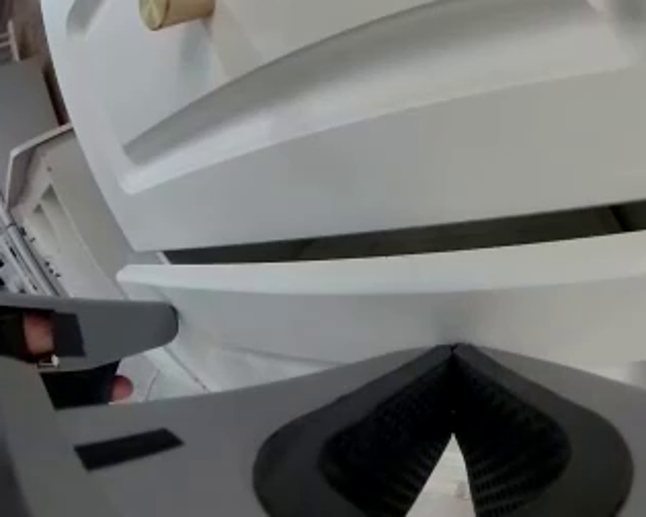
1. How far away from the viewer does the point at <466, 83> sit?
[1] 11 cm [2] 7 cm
2
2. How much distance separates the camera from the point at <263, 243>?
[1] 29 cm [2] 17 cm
2
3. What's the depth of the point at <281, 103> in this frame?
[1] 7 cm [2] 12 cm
2
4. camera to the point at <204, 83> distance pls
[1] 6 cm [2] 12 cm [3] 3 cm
2
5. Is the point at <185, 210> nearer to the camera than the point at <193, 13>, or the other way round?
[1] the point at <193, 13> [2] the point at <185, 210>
1
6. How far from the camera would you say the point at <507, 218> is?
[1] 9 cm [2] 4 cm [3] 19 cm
1
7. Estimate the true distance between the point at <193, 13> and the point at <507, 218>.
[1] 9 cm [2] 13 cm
2
